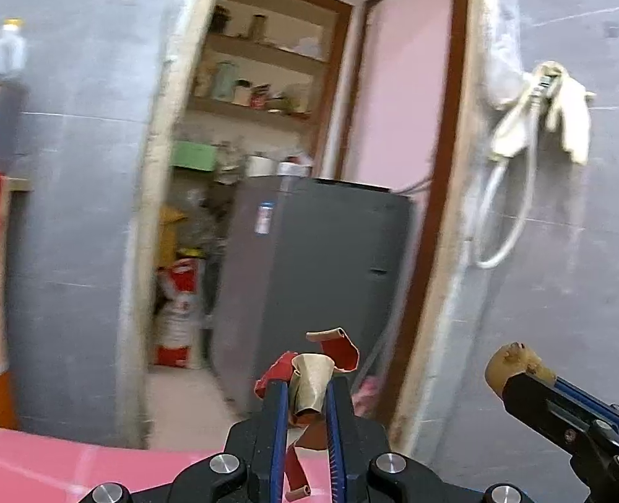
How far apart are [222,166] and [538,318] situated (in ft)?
4.849

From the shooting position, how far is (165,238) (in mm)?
1496

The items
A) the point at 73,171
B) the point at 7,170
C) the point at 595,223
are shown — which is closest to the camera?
the point at 7,170

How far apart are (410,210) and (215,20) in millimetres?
1455

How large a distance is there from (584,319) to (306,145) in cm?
167.7

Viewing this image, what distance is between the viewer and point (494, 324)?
868mm

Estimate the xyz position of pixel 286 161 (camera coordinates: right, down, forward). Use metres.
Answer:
(-0.119, -0.480, 1.997)

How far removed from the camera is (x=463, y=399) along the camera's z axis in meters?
0.911

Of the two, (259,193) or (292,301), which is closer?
(292,301)

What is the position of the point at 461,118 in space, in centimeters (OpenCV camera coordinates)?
(39.2, -35.3, 89.2)

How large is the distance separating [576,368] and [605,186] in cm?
39.1

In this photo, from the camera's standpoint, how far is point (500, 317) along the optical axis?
858 millimetres

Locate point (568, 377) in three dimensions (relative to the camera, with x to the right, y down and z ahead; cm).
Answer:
(55.6, 25.1, 63.9)

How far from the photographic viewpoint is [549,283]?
0.737m

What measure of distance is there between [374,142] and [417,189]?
466 mm

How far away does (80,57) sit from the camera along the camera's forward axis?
1.698 ft

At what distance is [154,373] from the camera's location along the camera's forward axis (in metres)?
1.404

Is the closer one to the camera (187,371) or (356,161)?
(187,371)

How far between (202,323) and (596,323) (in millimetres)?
1449

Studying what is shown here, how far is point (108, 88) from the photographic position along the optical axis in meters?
0.550

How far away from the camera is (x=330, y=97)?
1.953m

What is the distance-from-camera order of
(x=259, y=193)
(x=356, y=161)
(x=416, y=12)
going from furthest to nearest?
(x=356, y=161)
(x=416, y=12)
(x=259, y=193)

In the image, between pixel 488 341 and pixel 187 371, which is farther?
pixel 187 371
